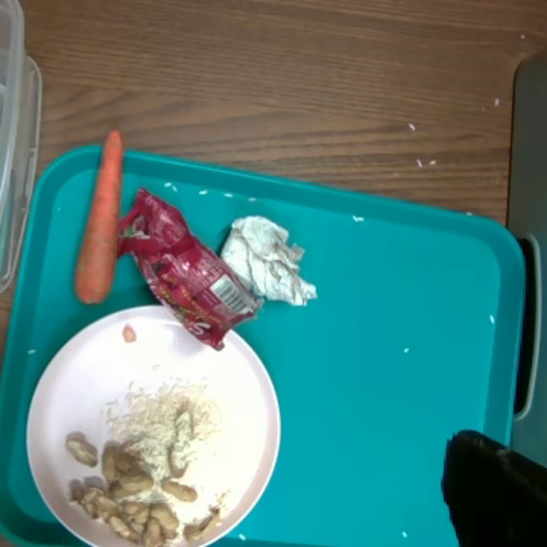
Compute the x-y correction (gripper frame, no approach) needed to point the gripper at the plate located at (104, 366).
Left: 8.1 cm and down: 15.6 cm.

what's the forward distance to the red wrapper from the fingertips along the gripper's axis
26.3 cm.

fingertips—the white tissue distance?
27.5 cm.

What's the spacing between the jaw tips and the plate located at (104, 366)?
29.4 cm.

